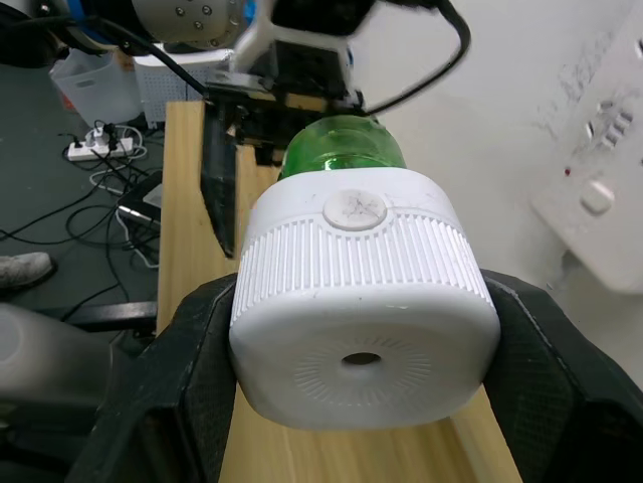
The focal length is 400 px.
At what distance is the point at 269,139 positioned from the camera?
193 mm

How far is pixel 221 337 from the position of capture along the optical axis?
0.256 feet

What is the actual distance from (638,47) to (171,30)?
0.261 meters

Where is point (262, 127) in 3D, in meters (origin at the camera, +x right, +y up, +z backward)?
(-0.028, 0.054, -0.188)

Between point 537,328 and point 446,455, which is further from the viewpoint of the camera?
point 446,455

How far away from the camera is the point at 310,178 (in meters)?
0.087

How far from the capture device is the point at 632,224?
194 mm

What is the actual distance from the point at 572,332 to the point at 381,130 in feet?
0.274

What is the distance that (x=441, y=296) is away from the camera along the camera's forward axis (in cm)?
6.7

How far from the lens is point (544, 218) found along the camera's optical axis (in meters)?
0.246

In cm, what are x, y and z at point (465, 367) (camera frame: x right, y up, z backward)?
(3.0, -2.6, -8.0)

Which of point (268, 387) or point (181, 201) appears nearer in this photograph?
point (268, 387)

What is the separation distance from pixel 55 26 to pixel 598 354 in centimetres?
31.9

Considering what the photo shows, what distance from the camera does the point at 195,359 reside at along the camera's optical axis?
0.064 m

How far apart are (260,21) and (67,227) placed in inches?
50.62

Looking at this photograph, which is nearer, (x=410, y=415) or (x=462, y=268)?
(x=462, y=268)

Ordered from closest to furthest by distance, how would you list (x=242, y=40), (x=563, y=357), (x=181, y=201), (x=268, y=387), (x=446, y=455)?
(x=563, y=357) → (x=268, y=387) → (x=242, y=40) → (x=446, y=455) → (x=181, y=201)

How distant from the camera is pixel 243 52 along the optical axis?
188mm

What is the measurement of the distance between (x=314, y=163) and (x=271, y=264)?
1.82 inches

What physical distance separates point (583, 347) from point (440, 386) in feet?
0.104

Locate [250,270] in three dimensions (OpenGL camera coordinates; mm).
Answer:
(-14, -6, -78)

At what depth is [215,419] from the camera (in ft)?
0.232

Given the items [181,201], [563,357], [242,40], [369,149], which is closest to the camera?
[563,357]
